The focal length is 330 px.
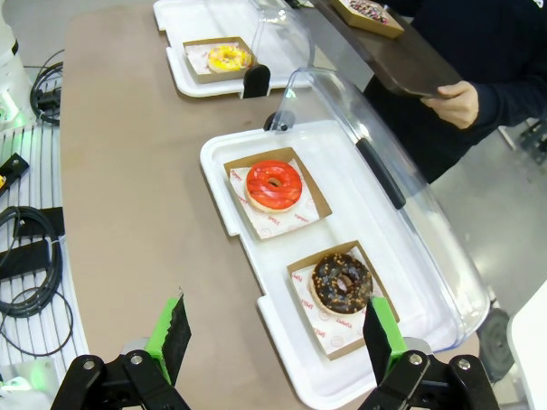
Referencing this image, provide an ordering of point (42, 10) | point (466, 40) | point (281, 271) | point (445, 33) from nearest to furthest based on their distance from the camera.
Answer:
point (281, 271) → point (466, 40) → point (445, 33) → point (42, 10)

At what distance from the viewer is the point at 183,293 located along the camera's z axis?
1.400 ft

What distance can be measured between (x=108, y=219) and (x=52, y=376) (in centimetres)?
30.4

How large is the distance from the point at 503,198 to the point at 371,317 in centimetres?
257.9

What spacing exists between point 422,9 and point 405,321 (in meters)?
0.698

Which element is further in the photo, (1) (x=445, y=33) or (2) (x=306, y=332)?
(1) (x=445, y=33)

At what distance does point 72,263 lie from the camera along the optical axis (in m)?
0.408

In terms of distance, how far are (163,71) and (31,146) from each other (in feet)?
1.264

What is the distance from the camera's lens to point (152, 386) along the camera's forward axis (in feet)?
0.250

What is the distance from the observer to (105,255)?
1.400ft

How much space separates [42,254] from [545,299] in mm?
1145

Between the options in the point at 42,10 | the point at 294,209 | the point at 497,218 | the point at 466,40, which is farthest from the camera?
the point at 42,10

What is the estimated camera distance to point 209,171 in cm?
50.4

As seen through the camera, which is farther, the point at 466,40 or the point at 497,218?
the point at 497,218

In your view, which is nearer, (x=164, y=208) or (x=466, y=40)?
(x=164, y=208)

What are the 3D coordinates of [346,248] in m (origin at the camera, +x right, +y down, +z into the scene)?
(0.111, 0.066, 0.486)

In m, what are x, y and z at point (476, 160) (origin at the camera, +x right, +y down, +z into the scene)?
(1.573, -0.357, 2.189)

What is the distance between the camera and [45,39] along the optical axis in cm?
188.0

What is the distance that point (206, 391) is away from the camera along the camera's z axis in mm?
366

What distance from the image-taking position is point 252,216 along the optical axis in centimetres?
49.2

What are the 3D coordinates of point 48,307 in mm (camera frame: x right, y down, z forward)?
(-416, 187, 482)

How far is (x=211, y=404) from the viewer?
1.176 ft

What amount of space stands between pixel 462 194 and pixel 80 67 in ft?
7.177
